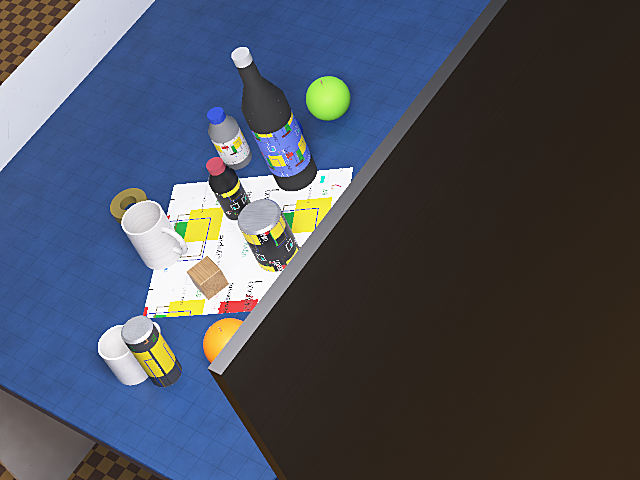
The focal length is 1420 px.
<question>Of the two, point column 272, row 367 and the cube seen at column 207, row 277, which is closest to the camera?
(A) point column 272, row 367
(B) the cube seen at column 207, row 277</question>
<answer>(A)</answer>
<question>Less than 4 ft from the camera: is that where the can seen at column 268, row 234 is?
(A) No
(B) Yes</question>
<answer>(A)</answer>
<question>Assess if point column 307, row 383 is at a larger distance from the camera than point column 214, row 278.
(A) No
(B) Yes</question>
<answer>(A)</answer>
<question>Report the depth value at the bottle seen at column 274, row 127.
(A) 4.6 ft
(B) 2.8 ft
(C) 1.7 ft
(D) 7.6 ft</question>
<answer>(D)</answer>
